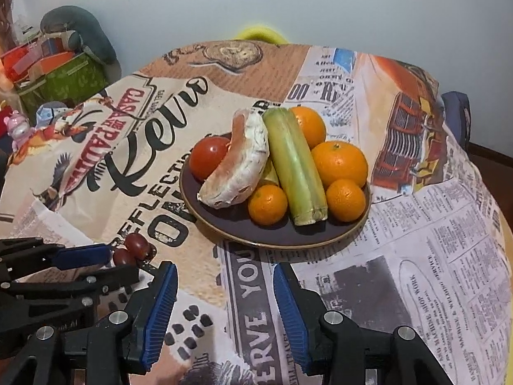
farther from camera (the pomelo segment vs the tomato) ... the tomato
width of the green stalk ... 3.4 cm
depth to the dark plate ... 21.0 cm
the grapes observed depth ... 21.4 cm
